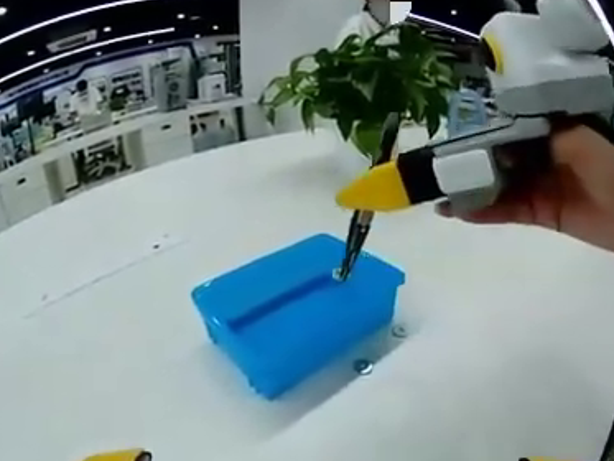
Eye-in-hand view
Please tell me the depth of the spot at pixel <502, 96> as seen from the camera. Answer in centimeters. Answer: It's roughly 18.1 centimeters from the lens.
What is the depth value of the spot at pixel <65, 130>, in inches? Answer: Around 137.6 inches.
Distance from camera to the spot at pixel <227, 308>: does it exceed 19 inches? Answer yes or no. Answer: No.
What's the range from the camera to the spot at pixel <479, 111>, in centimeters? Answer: 63.2 centimeters or so.
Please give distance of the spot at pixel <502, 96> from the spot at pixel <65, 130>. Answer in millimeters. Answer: 4760 millimeters
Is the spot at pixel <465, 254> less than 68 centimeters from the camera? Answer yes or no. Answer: Yes.
